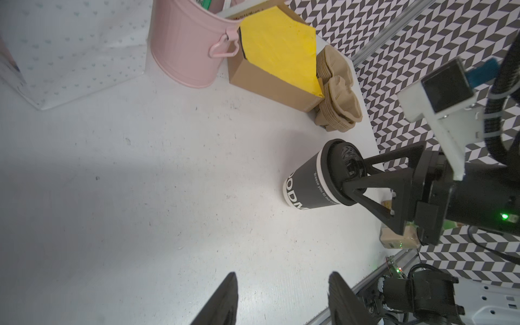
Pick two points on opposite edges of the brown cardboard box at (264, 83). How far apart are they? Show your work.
Real span ≈ 20.9 cm
Edges: (227, 61), (309, 110)
Apparent span = √((309 - 227)² + (110 - 61)²) = 96 px
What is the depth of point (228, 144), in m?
0.30
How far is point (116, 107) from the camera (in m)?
0.22
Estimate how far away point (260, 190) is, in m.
0.31
